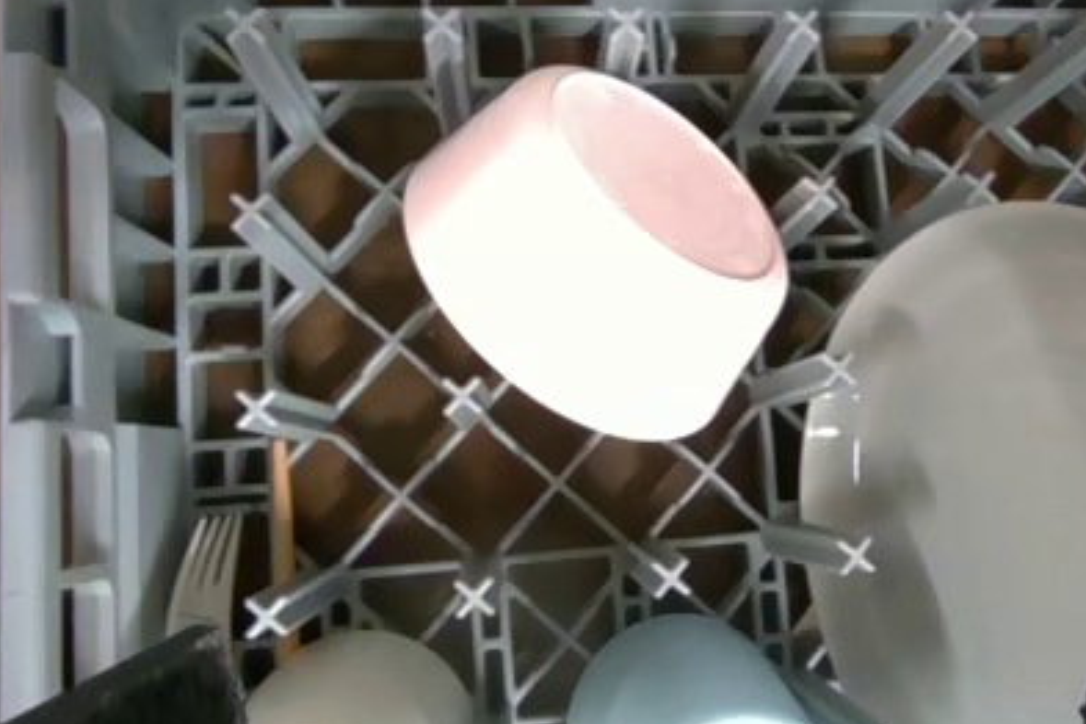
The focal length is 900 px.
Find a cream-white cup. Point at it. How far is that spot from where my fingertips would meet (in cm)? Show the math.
Where the fingertips would meet: at (661, 679), depth ≈ 9.5 cm
Cream-white cup: at (595, 244), depth ≈ 23.0 cm
Forward = object depth − fingertip depth = 23.0 − 9.5 = 13.5 cm
Right of the fingertips ≈ -1.7 cm
Down from the fingertips ≈ -6.2 cm
Straight-line distance = √(forward² + right² + down²) = √(13.5² + (-1.7)² + (-6.2)²) = 15.0 cm
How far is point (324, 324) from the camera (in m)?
0.33
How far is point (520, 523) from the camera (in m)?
0.32
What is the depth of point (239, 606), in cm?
30.2
